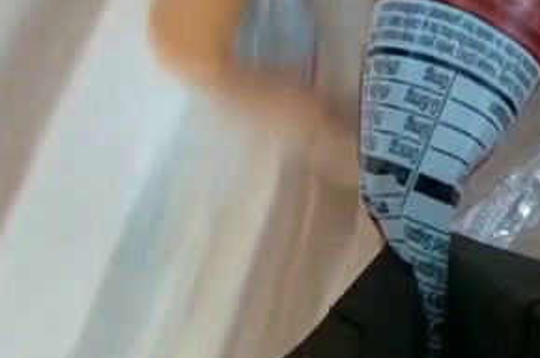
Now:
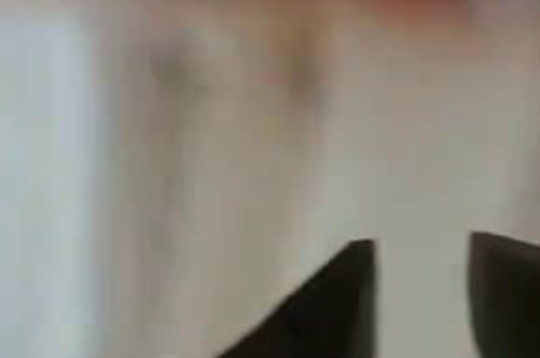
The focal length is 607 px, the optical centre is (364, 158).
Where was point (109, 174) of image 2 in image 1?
[271, 302]
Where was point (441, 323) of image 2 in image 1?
out of view
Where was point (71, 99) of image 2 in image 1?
[262, 233]
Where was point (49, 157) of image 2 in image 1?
[229, 276]
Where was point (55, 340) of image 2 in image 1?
out of view
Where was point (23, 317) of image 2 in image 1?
out of view
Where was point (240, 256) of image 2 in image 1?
out of view
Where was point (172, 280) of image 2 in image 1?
out of view
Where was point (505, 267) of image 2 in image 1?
on the gripper
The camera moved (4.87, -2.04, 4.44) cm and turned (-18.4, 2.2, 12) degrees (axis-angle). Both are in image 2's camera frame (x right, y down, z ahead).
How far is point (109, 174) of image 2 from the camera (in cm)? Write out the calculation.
Match in image 1: (271, 302)
Lens distortion: small
With the camera's turn undone = (271, 302) rotated by (18.4, -2.2, -12) degrees = (261, 124)
Disparity in x = 261 - 109 = 152 px
Pixels from centre = 261 - 364 = -103 px
Depth = (focal length × move right - pixels from centre × move ahead) / disparity = (607 × 4.87 - (-103) × 4.44) / 152 = (2956.09 - (-457.32)) / 152 = 3413.41 / 152 = 22.5 cm
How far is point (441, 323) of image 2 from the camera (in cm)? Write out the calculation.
Match in image 1: out of view, so can't triangulate
Estimated depth ≈ 27.2 cm
